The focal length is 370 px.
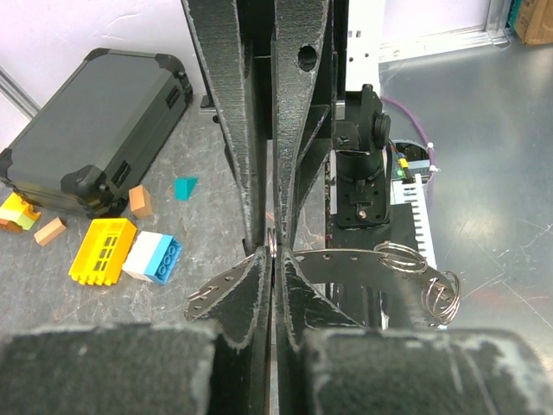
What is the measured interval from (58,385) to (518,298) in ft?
1.56

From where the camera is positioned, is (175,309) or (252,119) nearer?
(252,119)

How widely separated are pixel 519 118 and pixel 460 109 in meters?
0.08

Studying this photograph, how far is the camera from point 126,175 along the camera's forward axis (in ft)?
2.07

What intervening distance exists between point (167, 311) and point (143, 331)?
511 millimetres

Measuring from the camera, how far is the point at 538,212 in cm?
45.1

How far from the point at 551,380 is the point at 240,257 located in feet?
1.23

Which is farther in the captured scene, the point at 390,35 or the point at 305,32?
the point at 390,35

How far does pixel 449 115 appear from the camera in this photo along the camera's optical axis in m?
0.57

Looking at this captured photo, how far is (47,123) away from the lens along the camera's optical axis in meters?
0.65

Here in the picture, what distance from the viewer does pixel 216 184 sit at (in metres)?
0.62

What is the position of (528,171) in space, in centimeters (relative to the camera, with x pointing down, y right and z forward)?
(-4.7, 33.1, 48.5)

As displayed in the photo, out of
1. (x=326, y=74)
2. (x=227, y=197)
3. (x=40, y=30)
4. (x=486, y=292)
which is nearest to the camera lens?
(x=326, y=74)

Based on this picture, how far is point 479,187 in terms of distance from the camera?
49.2 cm

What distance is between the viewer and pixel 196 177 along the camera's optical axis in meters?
0.64

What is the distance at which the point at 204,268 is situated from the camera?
1.751 feet

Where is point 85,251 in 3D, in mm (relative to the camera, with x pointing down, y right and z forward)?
(68, -295, 578)

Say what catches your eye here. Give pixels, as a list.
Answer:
- thin silver keyring (271, 243)
- curved perforated metal strip (355, 255)
